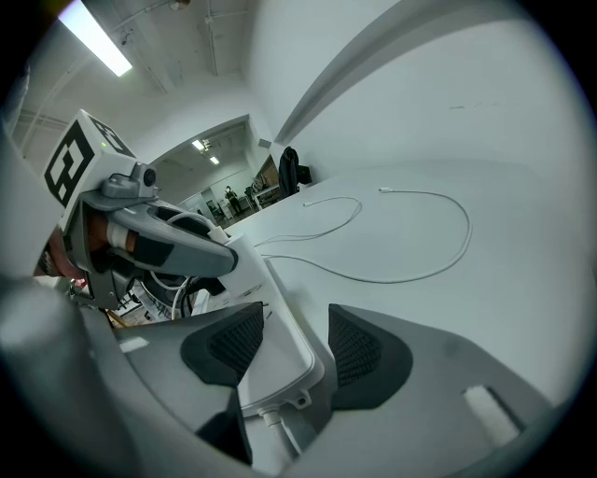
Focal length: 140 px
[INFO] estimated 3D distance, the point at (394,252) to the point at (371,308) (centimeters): 8.4
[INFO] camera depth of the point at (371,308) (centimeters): 11.2
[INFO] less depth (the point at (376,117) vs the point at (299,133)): point at (376,117)
